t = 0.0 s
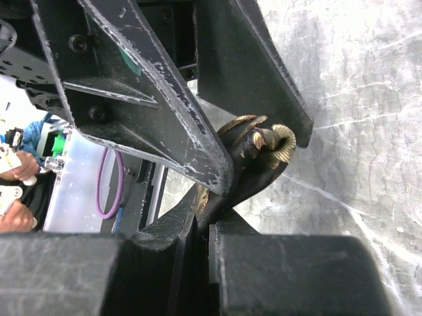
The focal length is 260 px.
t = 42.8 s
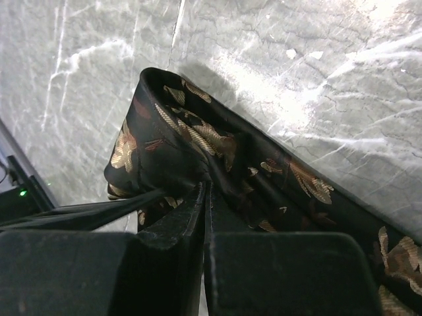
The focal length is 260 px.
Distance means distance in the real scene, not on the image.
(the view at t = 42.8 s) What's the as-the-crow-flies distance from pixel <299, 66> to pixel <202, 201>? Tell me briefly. Looks like 7.2 cm.
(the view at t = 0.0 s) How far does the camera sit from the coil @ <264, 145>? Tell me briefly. Roughly 8.5 cm from the viewpoint.
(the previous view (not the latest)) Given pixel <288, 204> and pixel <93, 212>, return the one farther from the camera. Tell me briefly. I think pixel <93, 212>.
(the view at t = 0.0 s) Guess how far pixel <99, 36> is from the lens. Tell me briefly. Roughly 10.3 cm.
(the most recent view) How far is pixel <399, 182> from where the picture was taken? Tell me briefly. Pixel <399, 182> sits about 9.8 cm away.
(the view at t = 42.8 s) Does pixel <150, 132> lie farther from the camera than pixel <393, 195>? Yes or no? yes
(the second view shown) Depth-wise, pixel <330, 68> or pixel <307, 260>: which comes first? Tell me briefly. The nearer one is pixel <307, 260>.
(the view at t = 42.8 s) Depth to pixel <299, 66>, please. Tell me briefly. Around 11.0 cm.
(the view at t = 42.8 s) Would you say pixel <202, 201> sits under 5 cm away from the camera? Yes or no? no
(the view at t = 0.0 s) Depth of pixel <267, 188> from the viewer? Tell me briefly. The depth is 20.6 cm.
